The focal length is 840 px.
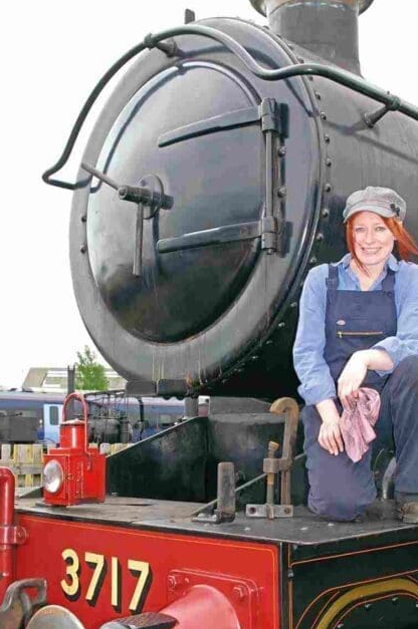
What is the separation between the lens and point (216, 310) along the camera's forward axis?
293cm

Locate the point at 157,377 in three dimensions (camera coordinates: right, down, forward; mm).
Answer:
(-194, 238, 3154)

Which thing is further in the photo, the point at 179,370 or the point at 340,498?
the point at 179,370

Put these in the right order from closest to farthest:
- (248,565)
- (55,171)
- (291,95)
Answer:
1. (248,565)
2. (291,95)
3. (55,171)

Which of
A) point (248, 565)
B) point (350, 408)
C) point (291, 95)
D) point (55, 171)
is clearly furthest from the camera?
point (55, 171)

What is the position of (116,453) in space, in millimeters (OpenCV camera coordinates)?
(-357, 537, 3224)

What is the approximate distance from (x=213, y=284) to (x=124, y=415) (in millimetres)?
5186

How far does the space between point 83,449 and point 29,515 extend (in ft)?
0.88

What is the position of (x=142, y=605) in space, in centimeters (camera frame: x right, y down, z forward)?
(-18, 79, 226)

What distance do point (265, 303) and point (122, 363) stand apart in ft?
2.86

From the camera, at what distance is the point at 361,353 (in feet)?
7.73

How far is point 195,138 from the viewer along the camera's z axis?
3.08 m

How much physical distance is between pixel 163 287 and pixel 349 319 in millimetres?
889

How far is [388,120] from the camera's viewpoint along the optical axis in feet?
10.2

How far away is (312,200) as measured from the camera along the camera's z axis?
2.64m

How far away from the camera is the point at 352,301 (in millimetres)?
2470

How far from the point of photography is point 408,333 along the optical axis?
8.06ft

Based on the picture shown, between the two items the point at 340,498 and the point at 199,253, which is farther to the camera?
the point at 199,253

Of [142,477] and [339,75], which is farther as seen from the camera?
[142,477]

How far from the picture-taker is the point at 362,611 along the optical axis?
2317 mm

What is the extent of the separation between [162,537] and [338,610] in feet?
1.67

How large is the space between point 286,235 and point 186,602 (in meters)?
1.19

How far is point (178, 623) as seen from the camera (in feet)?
6.44
